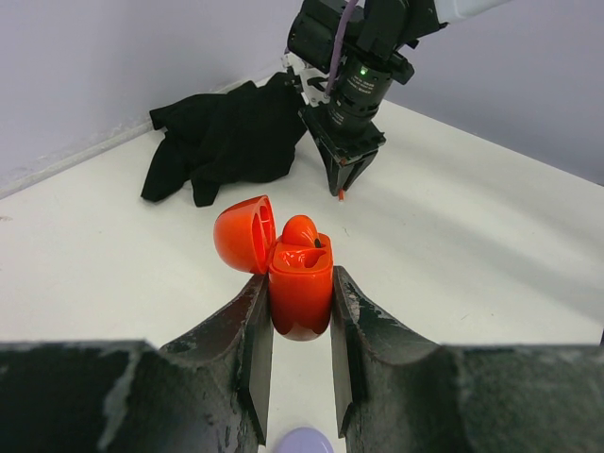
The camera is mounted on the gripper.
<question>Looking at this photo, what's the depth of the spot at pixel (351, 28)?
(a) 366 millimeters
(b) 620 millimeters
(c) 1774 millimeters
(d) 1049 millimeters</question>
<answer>(a)</answer>
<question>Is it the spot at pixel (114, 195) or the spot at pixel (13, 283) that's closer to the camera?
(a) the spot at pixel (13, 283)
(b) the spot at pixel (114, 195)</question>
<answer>(a)</answer>
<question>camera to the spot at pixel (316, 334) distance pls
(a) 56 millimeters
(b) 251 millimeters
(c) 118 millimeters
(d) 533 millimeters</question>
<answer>(c)</answer>
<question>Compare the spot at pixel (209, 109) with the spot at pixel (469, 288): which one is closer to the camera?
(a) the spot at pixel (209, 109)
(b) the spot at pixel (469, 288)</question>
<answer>(b)</answer>
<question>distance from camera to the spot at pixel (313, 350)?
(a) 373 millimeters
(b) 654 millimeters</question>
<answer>(a)</answer>
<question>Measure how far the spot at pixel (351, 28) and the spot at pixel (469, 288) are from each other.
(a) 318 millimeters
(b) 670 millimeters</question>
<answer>(a)</answer>
